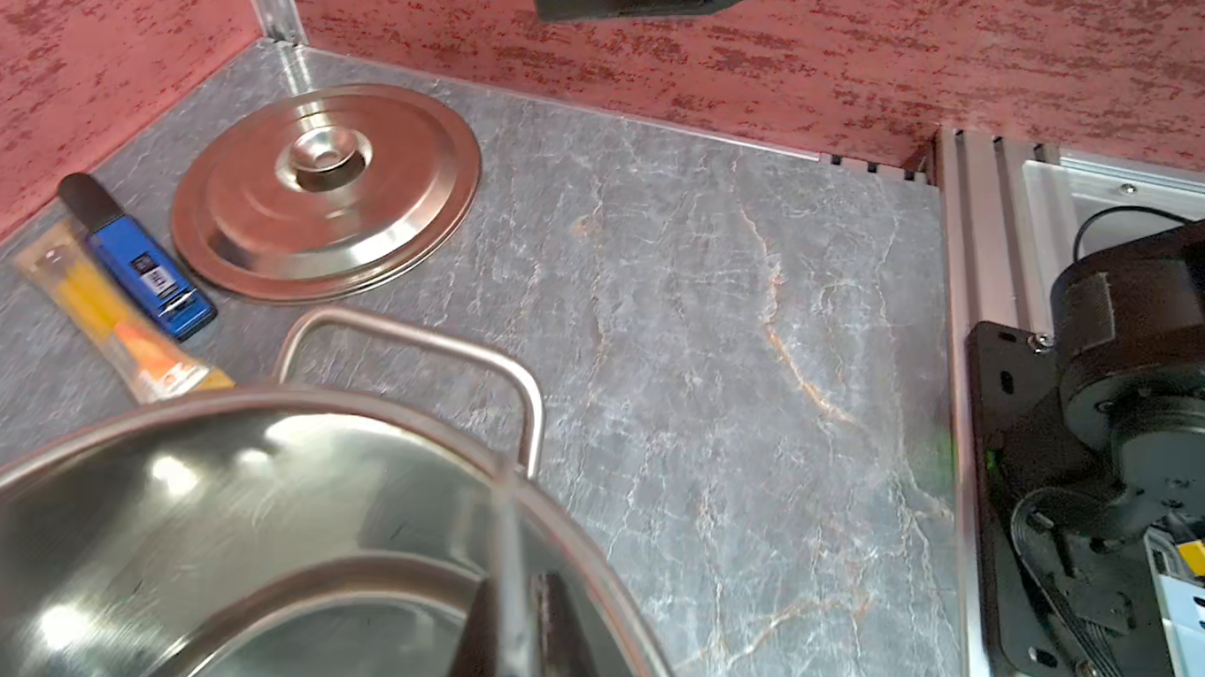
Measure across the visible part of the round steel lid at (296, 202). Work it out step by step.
True size ~ 26.0 cm
Endpoints: (173, 236), (479, 153)
Apparent size = sqrt((479 - 173)**2 + (236 - 153)**2) = 317 px
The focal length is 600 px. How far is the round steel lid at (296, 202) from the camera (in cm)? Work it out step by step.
Distance from the camera = focal length * true size / apparent size = 600 * 26.0 / 317 = 49.2 cm
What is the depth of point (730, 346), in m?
0.401
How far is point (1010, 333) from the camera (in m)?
0.383
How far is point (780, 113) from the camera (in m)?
0.582
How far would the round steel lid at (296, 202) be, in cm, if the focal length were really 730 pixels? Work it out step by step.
Distance from the camera = focal length * true size / apparent size = 730 * 26.0 / 317 = 59.9 cm
